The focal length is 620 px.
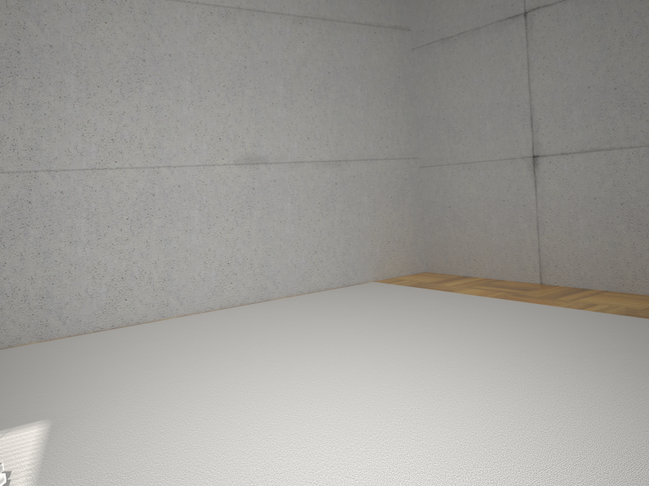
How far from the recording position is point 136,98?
467 cm

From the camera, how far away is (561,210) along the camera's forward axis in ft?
16.6

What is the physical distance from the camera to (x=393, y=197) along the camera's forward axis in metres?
6.18

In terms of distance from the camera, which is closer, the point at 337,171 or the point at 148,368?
the point at 148,368

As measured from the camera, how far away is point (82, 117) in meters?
4.46

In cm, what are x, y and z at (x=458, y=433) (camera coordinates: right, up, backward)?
(49, -70, -234)

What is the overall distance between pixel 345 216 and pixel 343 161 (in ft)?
1.72

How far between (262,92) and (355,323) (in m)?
2.24

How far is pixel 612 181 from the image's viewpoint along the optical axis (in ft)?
15.3

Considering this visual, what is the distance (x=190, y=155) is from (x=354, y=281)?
199cm

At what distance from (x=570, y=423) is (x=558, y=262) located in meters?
3.01

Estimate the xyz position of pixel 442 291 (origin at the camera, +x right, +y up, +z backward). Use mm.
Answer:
(998, -409, -5266)

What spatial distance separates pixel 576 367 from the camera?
301cm

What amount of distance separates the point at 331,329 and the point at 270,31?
2.73 m

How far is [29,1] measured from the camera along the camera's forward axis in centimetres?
422

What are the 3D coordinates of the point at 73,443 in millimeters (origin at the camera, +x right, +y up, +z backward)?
(-983, -785, -2498)

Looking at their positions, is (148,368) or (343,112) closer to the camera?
(148,368)

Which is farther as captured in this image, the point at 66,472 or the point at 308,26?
the point at 308,26

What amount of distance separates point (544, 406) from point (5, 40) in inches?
158

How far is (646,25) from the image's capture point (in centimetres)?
431

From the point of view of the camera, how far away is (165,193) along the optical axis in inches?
191

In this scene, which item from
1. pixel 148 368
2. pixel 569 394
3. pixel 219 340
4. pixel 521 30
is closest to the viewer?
pixel 569 394

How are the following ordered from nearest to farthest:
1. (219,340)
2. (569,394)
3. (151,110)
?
(569,394), (219,340), (151,110)
